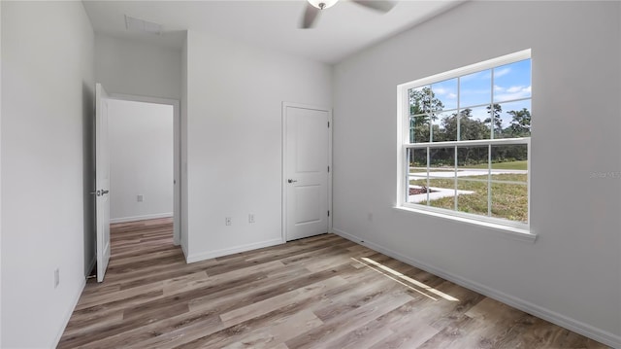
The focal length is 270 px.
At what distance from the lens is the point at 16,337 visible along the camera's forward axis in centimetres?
128

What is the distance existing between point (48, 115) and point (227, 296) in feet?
6.15

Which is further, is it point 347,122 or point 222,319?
point 347,122

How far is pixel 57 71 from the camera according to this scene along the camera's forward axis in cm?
189

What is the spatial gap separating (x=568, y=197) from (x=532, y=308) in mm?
923

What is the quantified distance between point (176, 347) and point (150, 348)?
0.16 meters

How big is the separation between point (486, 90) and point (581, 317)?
6.30ft

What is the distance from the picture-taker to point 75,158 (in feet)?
7.54

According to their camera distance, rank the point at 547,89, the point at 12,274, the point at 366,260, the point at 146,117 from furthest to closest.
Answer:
1. the point at 146,117
2. the point at 366,260
3. the point at 547,89
4. the point at 12,274

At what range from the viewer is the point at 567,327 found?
195cm

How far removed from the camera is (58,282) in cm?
183

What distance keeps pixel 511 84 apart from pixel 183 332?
3306mm

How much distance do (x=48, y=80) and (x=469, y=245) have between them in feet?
11.6

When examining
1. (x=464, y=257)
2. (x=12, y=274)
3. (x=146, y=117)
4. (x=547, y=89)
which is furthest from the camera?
(x=146, y=117)

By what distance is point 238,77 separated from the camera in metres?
3.43

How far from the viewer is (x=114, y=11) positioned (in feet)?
8.87

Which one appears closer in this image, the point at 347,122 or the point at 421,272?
the point at 421,272

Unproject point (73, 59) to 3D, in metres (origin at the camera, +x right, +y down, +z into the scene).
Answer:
(-2.01, -0.97, 2.26)

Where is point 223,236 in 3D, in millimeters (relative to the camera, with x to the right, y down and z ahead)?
(-1105, 790, 3396)

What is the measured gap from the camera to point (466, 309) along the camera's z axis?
2.19m

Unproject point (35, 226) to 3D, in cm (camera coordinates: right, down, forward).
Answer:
(-157, 29, 152)

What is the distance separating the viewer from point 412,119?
324 centimetres

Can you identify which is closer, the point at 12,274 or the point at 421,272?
the point at 12,274
